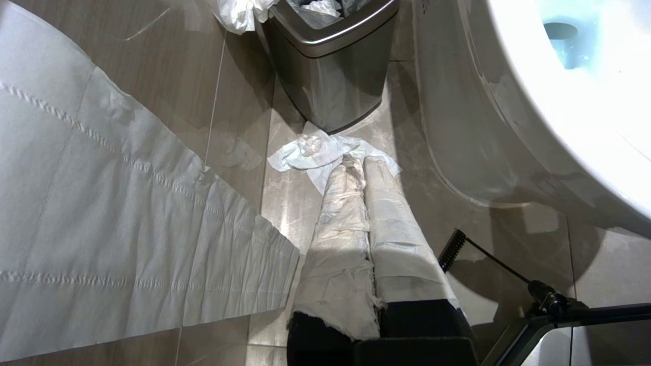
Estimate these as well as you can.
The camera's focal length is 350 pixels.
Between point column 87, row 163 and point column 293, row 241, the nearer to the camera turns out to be point column 87, row 163.
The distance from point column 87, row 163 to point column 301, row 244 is 579 mm.
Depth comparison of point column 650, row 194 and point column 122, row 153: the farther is point column 650, row 194.
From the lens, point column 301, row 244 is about 686 mm away.
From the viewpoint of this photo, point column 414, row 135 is 731 mm away.
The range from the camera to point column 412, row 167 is 704 mm.
